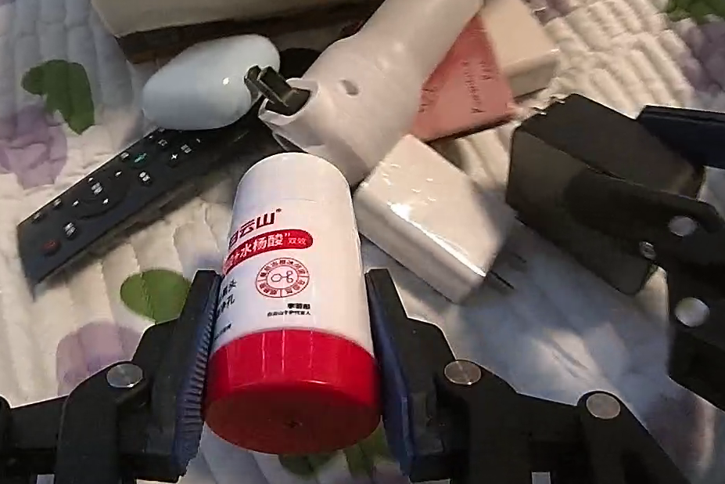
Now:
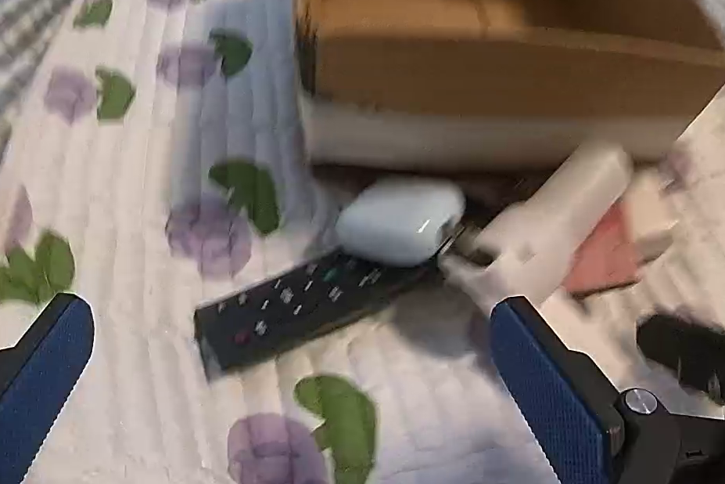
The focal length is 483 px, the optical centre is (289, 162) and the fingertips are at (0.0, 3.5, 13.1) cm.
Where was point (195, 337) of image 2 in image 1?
[17, 253]
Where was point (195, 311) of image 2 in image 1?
[17, 226]
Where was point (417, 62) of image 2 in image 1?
out of view
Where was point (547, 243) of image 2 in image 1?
[379, 76]
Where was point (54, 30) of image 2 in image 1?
out of view
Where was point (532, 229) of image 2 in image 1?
[358, 61]
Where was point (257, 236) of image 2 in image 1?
[74, 134]
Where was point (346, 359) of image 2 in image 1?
[174, 248]
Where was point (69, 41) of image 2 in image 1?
out of view
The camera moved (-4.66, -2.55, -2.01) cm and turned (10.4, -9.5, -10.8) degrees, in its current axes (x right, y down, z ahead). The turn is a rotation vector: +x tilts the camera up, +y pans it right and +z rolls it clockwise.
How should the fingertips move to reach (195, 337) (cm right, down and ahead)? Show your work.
Match in image 1: (17, 253)
Lens distortion: too large to triangulate
Depth ≈ 19.2 cm
Right of the camera ≈ -4.0 cm
Down from the camera ≈ 7.4 cm
From the fingertips = (right, down, depth) - fingertips = (-4.0, 7.4, 19.2) - (0.0, 3.5, 13.1) = (-4.0, 3.9, 6.1) cm
Would closing now pinch that exact spot? no
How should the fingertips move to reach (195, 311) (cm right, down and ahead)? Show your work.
Match in image 1: (17, 226)
Lens distortion: too large to triangulate
Depth ≈ 20.4 cm
Right of the camera ≈ -4.2 cm
Down from the camera ≈ 6.6 cm
From the fingertips = (right, down, depth) - fingertips = (-4.2, 6.6, 20.4) - (0.0, 3.5, 13.1) = (-4.2, 3.1, 7.3) cm
Would closing now pinch that exact spot? no
